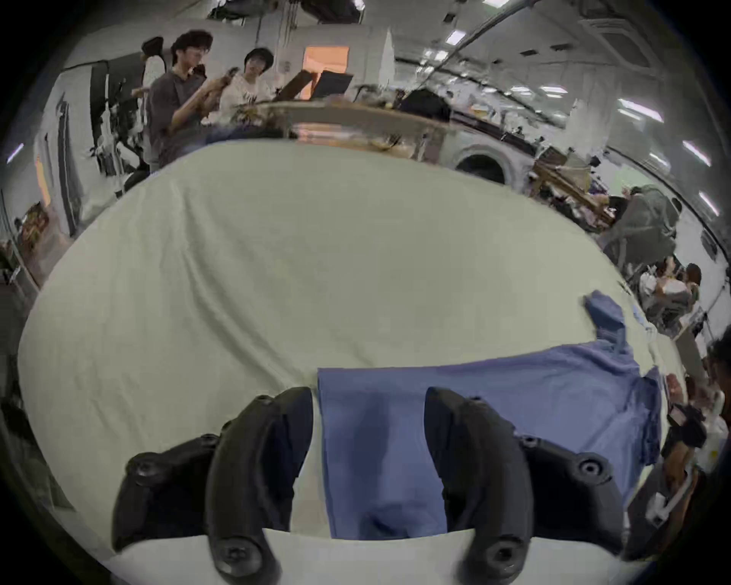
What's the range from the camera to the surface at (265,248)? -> Looks like 20.3 cm.
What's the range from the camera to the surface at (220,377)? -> Looks like 12.9 cm.
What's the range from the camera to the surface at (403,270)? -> Looks like 21.8 cm.
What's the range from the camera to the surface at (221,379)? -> Looks like 12.9 cm.
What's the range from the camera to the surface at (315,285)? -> Looks like 18.8 cm.
